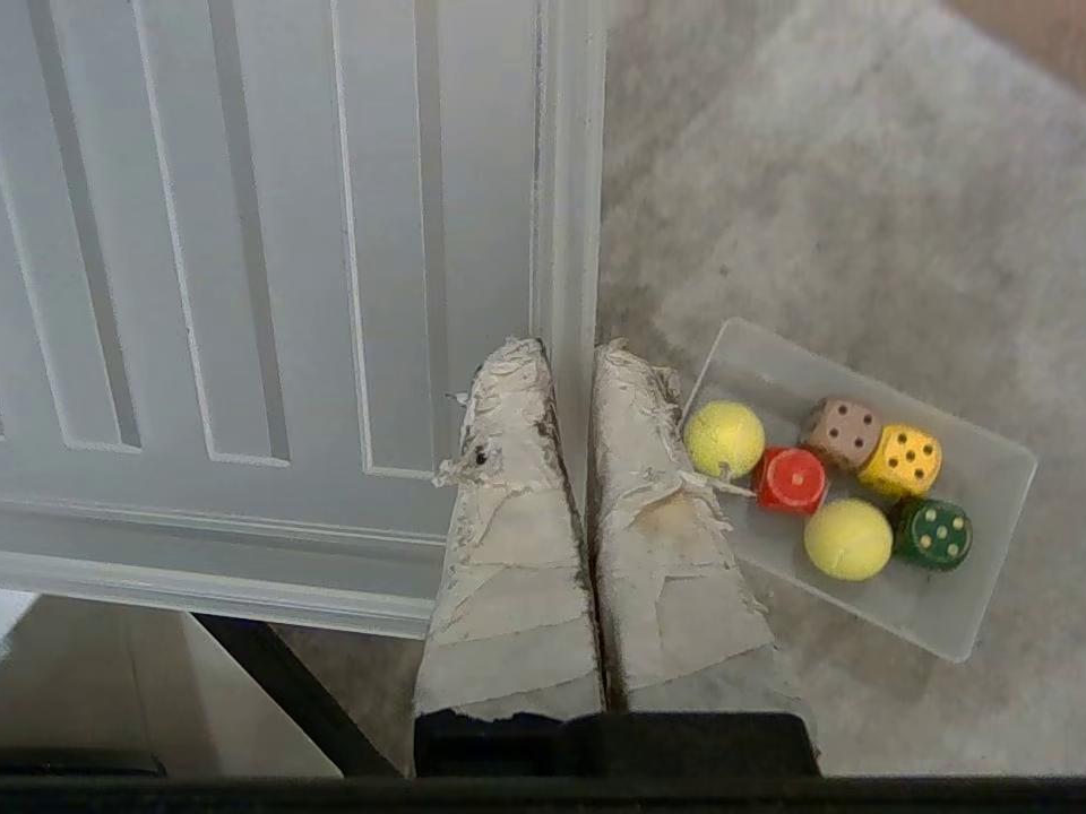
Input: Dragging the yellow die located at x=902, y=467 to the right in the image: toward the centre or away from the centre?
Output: Away from the centre.
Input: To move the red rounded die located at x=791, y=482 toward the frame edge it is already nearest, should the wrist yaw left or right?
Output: Left.
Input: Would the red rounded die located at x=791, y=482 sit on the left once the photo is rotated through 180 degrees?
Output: Yes.
